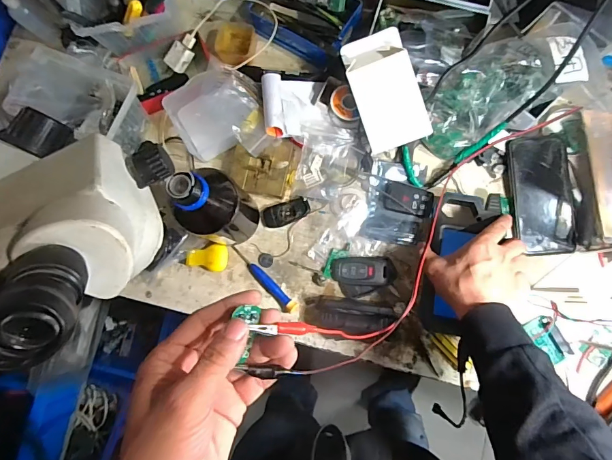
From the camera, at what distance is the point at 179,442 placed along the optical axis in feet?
0.737

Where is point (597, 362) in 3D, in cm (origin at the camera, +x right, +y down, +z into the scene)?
(37.0, 16.8, 47.9)

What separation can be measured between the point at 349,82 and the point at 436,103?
0.403 ft

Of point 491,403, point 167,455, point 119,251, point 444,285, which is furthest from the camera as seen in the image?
point 444,285

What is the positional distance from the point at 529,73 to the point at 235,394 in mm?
480

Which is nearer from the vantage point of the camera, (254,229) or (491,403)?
(491,403)

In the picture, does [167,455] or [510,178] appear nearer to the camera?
[167,455]

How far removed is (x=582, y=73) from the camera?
0.423 metres

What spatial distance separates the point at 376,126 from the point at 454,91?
11.0 centimetres

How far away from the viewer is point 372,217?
1.759 ft

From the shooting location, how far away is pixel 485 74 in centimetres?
46.8

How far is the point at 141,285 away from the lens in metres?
0.556

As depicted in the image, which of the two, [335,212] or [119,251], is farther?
[335,212]

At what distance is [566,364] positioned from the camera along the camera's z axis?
19.18 inches

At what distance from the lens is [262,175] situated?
0.536m

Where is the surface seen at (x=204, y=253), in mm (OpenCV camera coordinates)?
(-140, 31, 542)

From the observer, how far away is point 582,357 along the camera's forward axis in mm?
485

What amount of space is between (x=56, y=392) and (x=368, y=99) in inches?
36.30

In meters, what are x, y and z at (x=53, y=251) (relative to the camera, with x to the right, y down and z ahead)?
(-0.157, 0.013, 0.250)

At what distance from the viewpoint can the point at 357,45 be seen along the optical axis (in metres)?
0.503

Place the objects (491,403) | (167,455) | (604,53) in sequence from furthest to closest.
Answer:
(604,53) > (491,403) > (167,455)

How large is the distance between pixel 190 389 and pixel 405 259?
1.207ft
